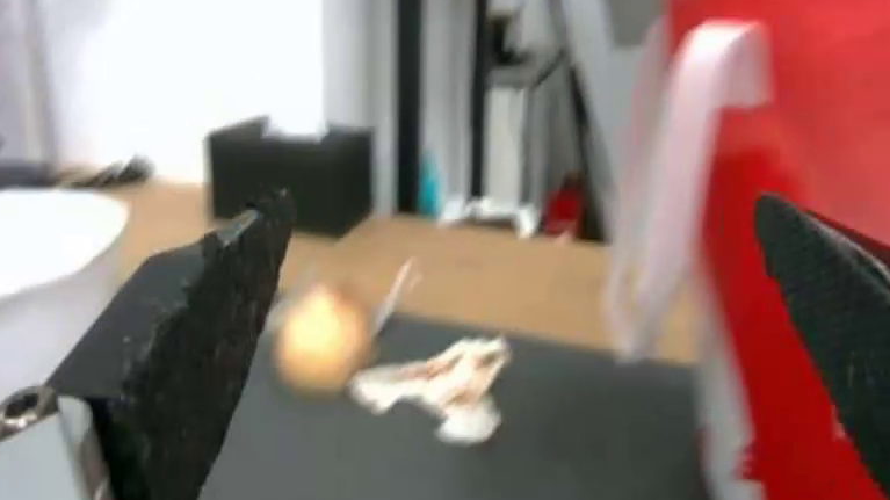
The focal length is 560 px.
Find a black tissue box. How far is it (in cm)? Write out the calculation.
Position in the image: (252, 161)
Edges: (209, 166), (372, 185)
Apparent size = √((372 − 209)² + (185 − 166)²) = 164 px
Real size ≈ 22.4 cm
Depth = focal length × real size ÷ apparent size = 560 × 22.4 ÷ 164 = 76.5 cm
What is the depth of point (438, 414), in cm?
45.5
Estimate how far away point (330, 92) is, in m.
0.91
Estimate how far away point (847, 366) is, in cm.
9.6
